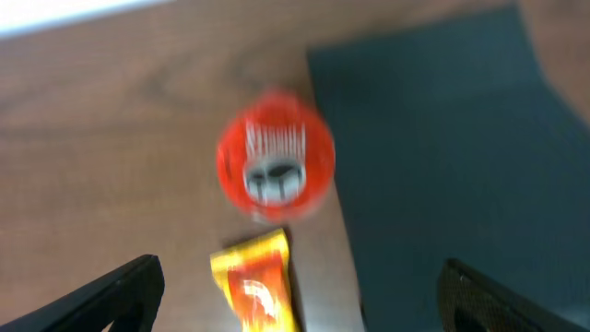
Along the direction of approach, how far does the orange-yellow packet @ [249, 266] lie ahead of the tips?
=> roughly 11.3 centimetres
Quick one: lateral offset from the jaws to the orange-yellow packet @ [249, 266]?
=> left 3.9 centimetres
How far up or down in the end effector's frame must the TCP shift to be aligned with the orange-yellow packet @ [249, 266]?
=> down 11.0 centimetres
